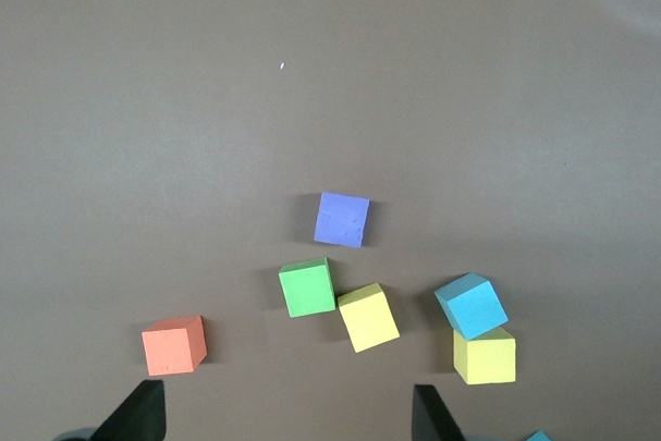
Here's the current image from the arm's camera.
Q1. To move the enclosed block at column 173, row 344 closer to the middle of the picture, which way would it have to go, left or right?
A1. right

Q2. If the yellow block at column 364, row 307's image x-coordinate (increasing rightward) were mistakenly reported using the enclosed block at column 173, row 344's, would the value be too large or too small?
A2. too small

Q3. In a left-right flipped copy of this picture, which side would the light blue block at column 470, row 304 be on relative to the yellow block at column 364, row 307, right or left?
A3. left

